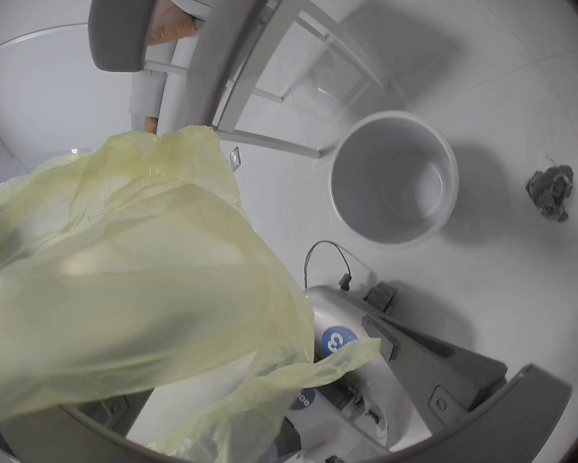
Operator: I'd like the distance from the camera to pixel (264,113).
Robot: Approx. 33.3 inches.
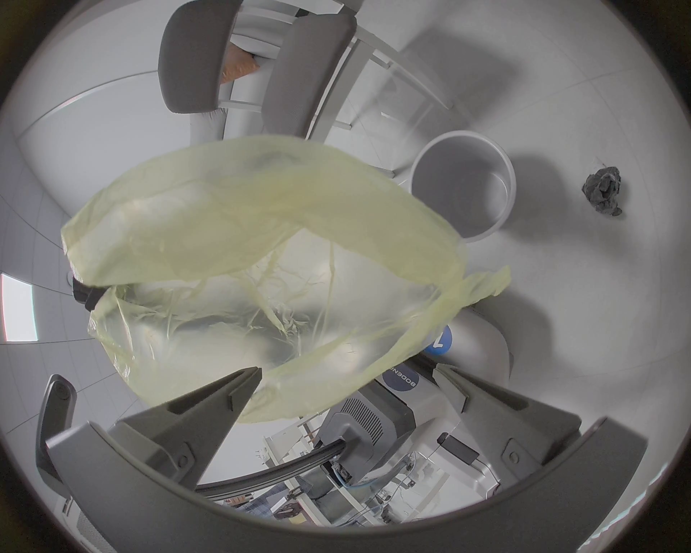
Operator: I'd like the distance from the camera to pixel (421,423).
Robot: Approx. 10.9 inches.
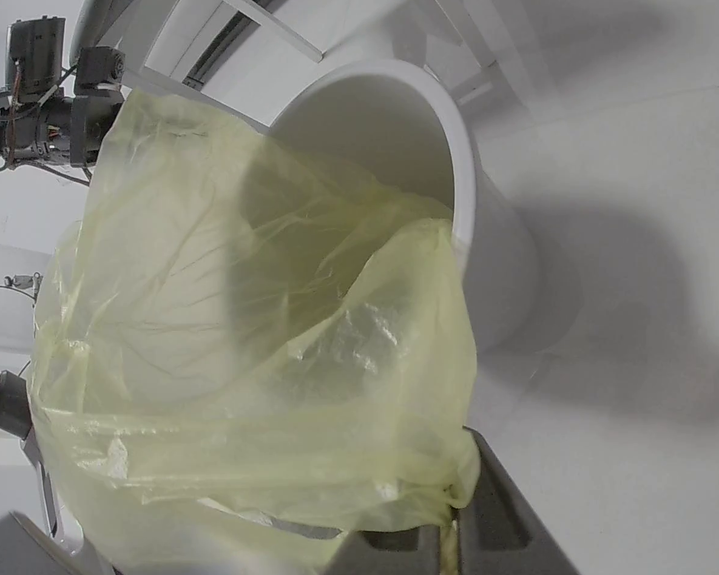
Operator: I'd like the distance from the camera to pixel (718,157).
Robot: Approx. 6.4 inches.
